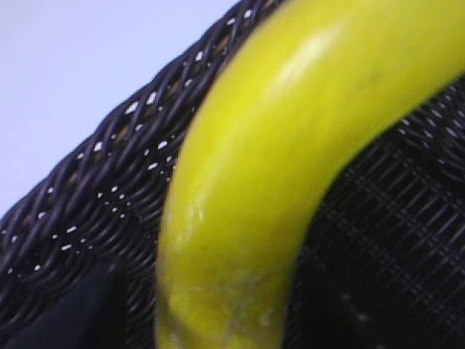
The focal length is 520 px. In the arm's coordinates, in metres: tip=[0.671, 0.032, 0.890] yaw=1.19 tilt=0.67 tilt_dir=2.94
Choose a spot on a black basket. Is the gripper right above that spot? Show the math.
Black basket: at (458, 177)
Spot straight below the gripper: (245, 309)
Error right in the image ≈ 0.094 m
Error up in the image ≈ 0.057 m
Image right, in the arm's axes = (cos(yaw), sin(yaw)) = (cos(1.19), sin(1.19)) = (0.372, 0.928)
Image up, in the arm's axes = (-sin(yaw), cos(yaw)) = (-0.928, 0.372)
Move = error right × image right + error up × image up = 0.094 × (0.372, 0.928) + 0.057 × (-0.928, 0.372) = (-0.018, 0.108) m
Target = tip + move = (0.671, 0.032) + (-0.018, 0.108) = (0.653, 0.140) m
Length of the move = √((-0.018)² + 0.108²) = 0.109 m
Lined up (within 0.02 m)? 0.109 ≥ 0.02, so no
